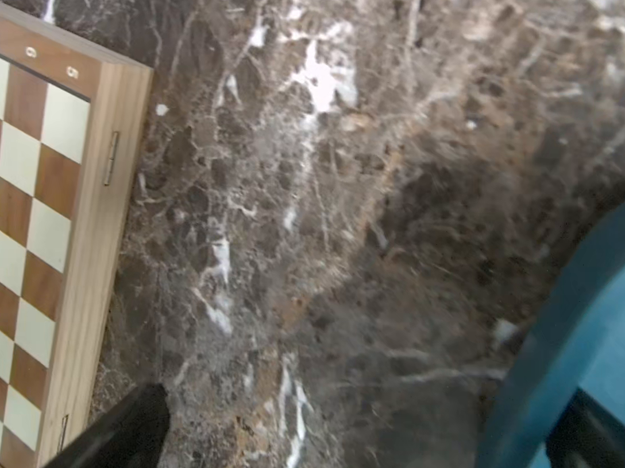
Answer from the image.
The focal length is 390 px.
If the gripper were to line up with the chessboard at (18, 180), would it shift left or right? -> Left
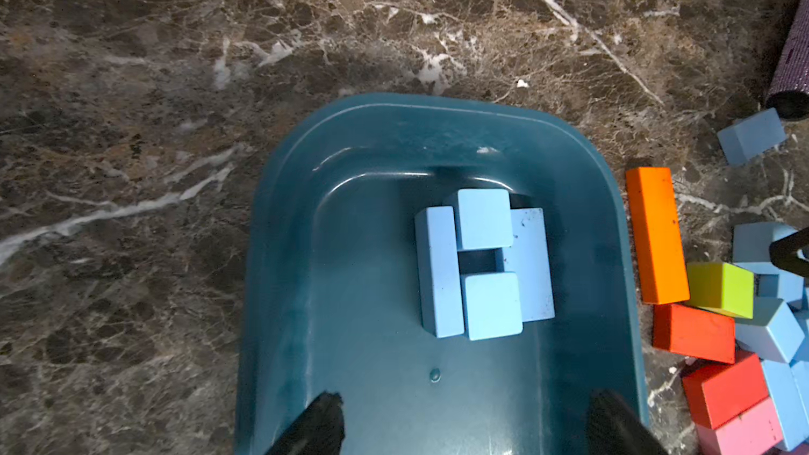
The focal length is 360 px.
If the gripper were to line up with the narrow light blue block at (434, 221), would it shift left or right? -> Left
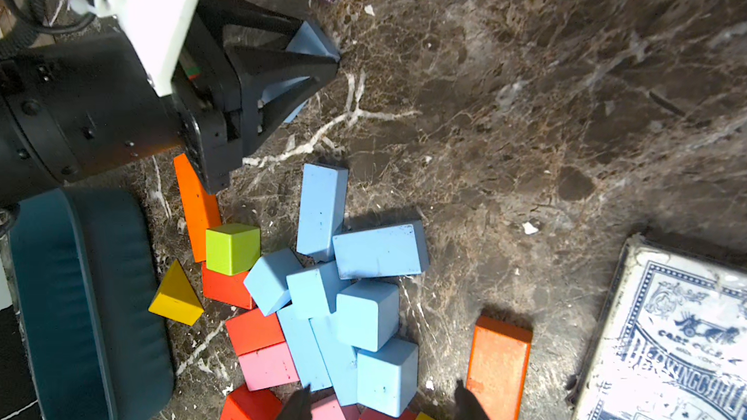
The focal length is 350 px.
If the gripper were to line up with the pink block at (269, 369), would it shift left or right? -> Left
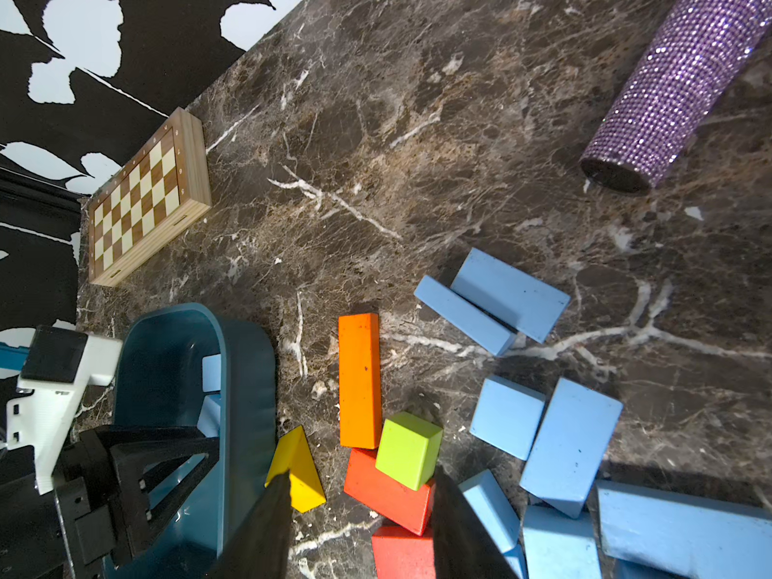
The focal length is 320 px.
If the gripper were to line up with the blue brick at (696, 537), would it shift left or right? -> Right
